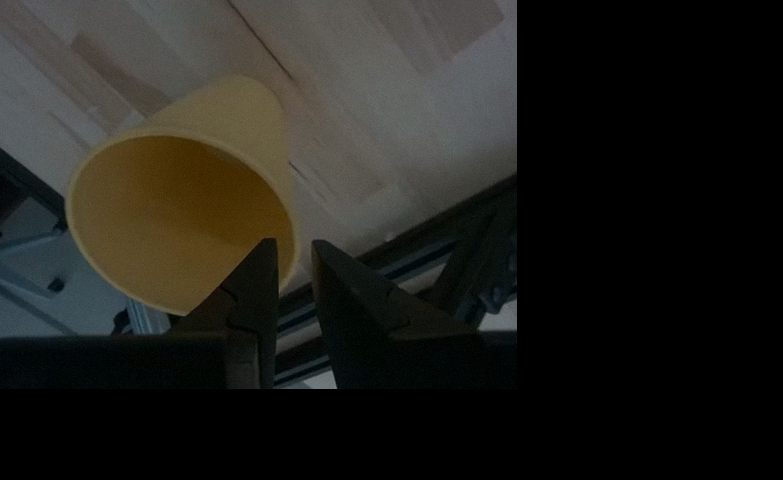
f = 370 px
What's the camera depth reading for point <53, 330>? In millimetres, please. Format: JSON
{"estimate_mm": 1811}
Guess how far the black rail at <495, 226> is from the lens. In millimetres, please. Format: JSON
{"estimate_mm": 192}
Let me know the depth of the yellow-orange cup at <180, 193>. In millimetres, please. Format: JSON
{"estimate_mm": 181}
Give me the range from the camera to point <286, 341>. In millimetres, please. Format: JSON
{"estimate_mm": 304}
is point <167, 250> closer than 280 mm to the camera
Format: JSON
{"estimate": true}
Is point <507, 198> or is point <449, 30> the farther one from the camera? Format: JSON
{"estimate": "point <507, 198>"}
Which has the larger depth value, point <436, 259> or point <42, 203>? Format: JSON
{"estimate": "point <42, 203>"}
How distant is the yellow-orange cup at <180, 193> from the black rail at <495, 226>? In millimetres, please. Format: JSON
{"estimate_mm": 166}
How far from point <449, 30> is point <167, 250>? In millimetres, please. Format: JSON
{"estimate_mm": 167}
